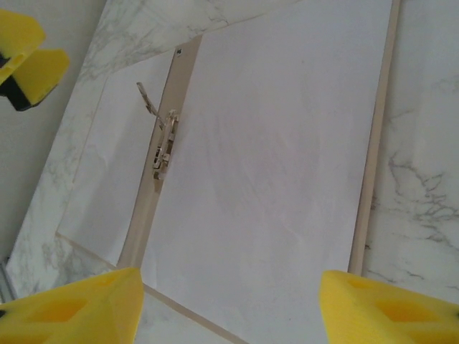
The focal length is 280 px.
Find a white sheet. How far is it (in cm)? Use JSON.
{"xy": [97, 215], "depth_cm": 40.9}
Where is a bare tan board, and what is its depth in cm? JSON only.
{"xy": [357, 252], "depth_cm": 17.7}
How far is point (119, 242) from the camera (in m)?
0.35
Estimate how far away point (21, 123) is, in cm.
63.1
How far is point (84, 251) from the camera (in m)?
0.41
